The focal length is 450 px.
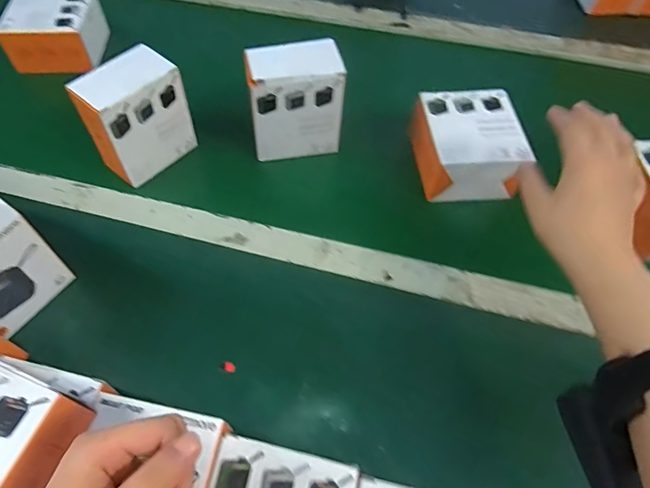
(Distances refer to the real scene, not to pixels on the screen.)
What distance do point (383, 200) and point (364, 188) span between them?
0.103 ft

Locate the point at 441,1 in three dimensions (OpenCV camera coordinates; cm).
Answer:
(18.4, -38.7, 74.6)

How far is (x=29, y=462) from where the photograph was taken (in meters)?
0.243

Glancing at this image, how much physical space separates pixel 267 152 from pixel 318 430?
322 millimetres

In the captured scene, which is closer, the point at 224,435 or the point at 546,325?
the point at 224,435

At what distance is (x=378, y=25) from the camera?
2.296ft

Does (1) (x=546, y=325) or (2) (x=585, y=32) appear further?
(2) (x=585, y=32)

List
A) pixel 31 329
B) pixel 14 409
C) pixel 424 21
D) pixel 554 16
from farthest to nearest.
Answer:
pixel 554 16, pixel 424 21, pixel 31 329, pixel 14 409

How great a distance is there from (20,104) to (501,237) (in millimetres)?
707

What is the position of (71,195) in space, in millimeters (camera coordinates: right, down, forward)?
(-292, -56, 491)

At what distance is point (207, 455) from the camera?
0.989 ft

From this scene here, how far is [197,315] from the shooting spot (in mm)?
428

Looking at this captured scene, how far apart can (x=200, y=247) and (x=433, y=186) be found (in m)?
0.266

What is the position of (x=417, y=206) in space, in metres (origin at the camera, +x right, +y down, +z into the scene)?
(0.122, -0.049, 0.617)

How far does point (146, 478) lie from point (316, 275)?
0.271 metres

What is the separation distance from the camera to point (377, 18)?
70.7 cm

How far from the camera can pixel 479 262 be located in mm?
599

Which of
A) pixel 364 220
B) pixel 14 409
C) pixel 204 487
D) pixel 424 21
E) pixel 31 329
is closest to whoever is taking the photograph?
pixel 14 409

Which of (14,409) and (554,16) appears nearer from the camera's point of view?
(14,409)

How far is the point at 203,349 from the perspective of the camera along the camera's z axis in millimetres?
412

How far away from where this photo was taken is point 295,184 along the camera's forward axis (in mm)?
613

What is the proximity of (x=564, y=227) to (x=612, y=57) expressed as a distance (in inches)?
19.32

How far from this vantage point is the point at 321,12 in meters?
0.733
